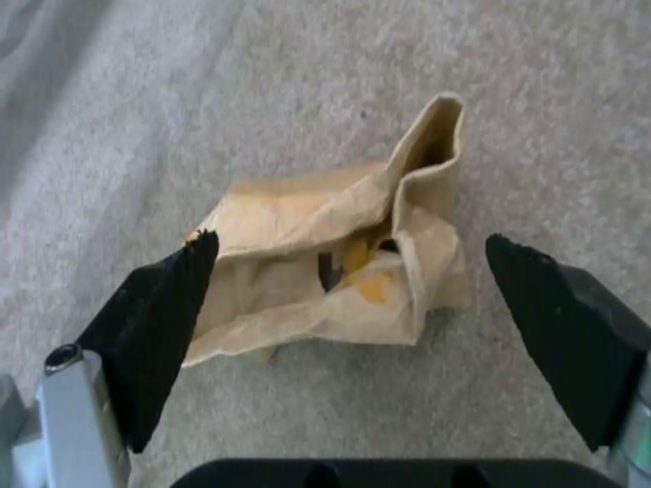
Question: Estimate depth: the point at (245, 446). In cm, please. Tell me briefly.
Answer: The z-distance from the camera to the point at (245, 446) is 20.9 cm.

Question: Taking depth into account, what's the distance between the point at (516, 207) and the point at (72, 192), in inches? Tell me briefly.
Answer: The point at (516, 207) and the point at (72, 192) are 15.1 in apart.

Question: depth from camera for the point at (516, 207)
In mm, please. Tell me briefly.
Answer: The point at (516, 207) is at a depth of 182 mm.

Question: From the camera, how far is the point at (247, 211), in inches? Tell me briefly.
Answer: Relative to the camera, the point at (247, 211) sits at a depth of 7.2 in.

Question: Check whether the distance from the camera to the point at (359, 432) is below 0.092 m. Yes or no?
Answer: no

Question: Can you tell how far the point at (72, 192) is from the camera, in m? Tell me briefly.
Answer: Seen from the camera, the point at (72, 192) lies at a depth of 0.325 m.

